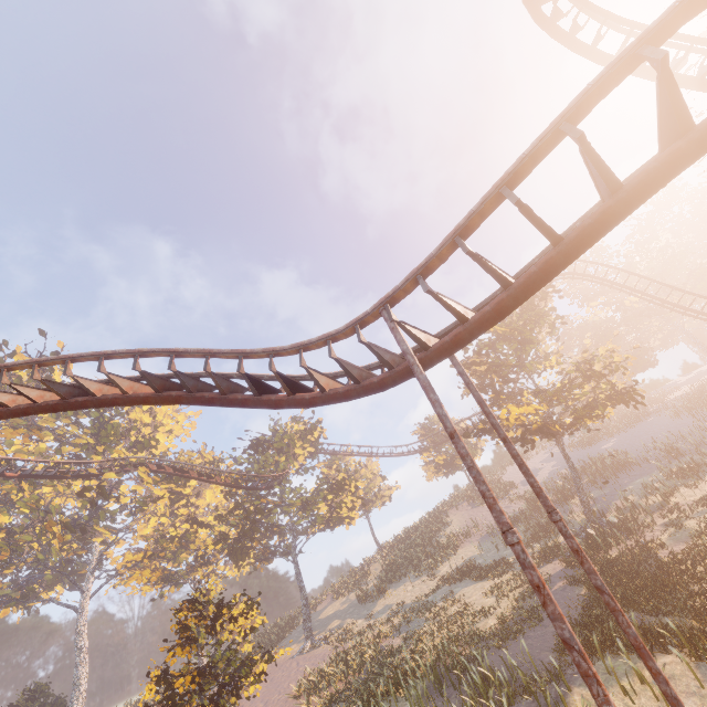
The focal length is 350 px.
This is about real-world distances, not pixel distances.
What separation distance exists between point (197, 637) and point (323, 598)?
31.2 meters

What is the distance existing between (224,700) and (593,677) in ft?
53.8

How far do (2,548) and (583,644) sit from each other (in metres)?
42.4

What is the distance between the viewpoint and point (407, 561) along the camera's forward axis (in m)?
37.9

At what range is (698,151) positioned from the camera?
440 centimetres

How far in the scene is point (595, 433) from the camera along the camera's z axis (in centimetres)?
4491

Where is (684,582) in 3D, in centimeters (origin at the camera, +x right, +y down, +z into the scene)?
(1224, 848, 1308)

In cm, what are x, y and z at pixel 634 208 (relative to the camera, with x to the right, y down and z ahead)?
(380, -196, 477)

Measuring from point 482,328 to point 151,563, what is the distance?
50543 millimetres

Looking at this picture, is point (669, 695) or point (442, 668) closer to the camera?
point (669, 695)

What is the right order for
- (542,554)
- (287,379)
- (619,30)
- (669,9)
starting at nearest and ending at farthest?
(669,9)
(287,379)
(619,30)
(542,554)

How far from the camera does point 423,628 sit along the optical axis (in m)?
21.9

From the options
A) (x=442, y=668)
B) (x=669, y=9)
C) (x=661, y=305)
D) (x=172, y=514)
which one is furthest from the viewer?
(x=172, y=514)

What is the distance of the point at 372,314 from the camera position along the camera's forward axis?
652 centimetres

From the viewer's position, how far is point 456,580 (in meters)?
26.4

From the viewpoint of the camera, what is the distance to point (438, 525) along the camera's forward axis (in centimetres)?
4250

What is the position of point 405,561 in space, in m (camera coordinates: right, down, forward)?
(5.65, 22.42, 38.06)

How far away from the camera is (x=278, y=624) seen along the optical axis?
4000 centimetres

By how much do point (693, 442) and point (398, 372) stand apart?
31.0 metres

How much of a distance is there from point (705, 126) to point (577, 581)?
20199mm

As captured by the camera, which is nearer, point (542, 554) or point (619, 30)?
point (619, 30)

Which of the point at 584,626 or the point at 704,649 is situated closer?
the point at 704,649

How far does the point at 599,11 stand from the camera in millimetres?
11305
